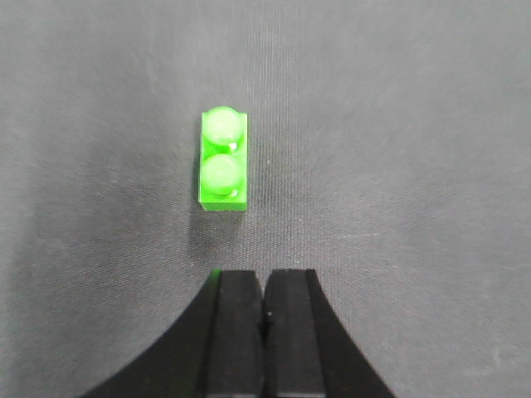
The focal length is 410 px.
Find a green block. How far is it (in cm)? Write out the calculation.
Position in the image: (224, 124)
Endpoints: (200, 158), (246, 158)
Apparent size = 246 − 200 = 46 px
Physical size ≈ 2.9 cm
Depth = focal length × physical size ÷ apparent size = 410 × 2.9 ÷ 46 = 25.8 cm
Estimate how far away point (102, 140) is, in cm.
29.6
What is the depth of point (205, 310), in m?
0.092
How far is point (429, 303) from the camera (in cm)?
27.4
